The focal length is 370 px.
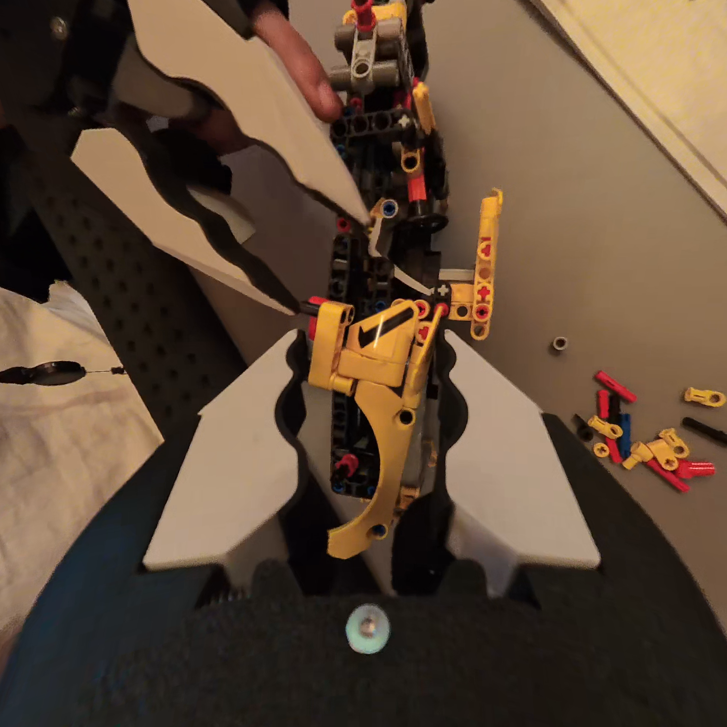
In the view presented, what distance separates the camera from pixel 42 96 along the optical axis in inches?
5.51

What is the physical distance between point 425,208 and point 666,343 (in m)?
0.154

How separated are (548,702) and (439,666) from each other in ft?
0.042

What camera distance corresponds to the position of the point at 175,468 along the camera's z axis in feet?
0.258

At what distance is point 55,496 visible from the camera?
301mm

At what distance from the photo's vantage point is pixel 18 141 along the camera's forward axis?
345mm

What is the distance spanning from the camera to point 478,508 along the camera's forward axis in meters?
0.068

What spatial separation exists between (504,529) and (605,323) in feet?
0.604

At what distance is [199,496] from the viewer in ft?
0.238

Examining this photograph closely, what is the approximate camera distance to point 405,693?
4.3 centimetres

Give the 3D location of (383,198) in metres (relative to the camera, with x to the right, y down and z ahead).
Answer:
(0.008, -0.063, 0.143)

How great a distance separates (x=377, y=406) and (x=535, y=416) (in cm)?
5.7

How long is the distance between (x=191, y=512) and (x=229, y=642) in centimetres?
2.7

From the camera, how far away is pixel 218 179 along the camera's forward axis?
185 mm

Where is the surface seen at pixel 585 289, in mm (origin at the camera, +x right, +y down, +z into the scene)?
(124, -41, 206)

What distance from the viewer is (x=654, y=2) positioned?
18.1cm

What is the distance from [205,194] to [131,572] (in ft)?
0.533

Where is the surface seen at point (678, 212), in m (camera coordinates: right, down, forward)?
(0.161, -0.077, 0.187)
